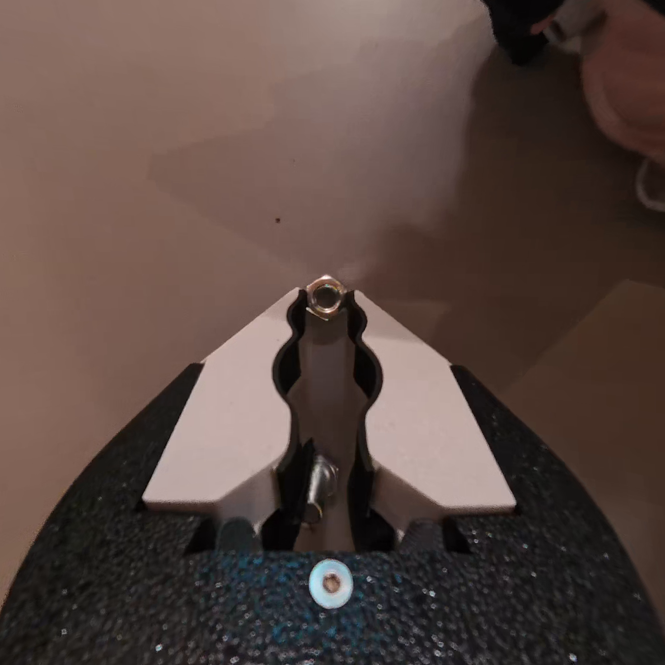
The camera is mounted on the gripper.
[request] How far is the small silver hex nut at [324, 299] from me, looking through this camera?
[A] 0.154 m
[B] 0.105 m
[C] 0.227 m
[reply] A
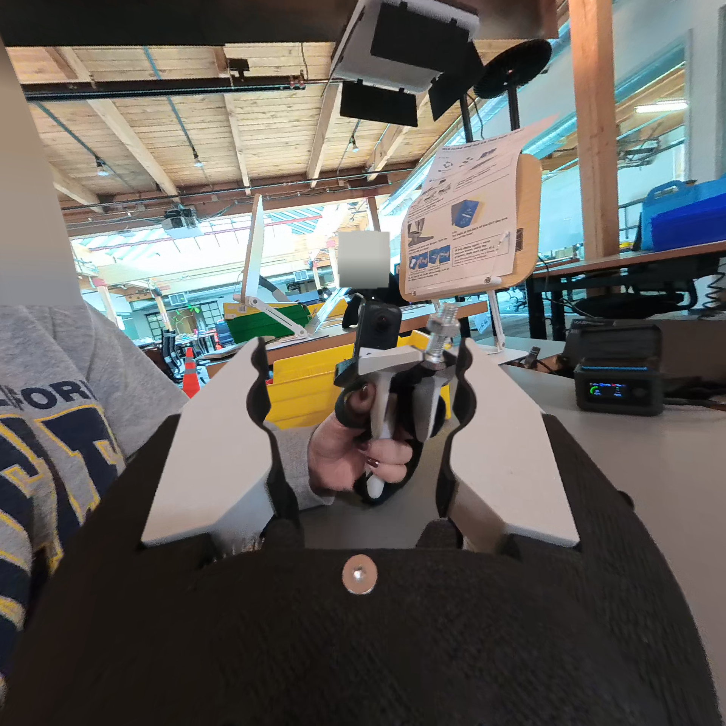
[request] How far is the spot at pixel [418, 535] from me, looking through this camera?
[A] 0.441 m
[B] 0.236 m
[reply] B
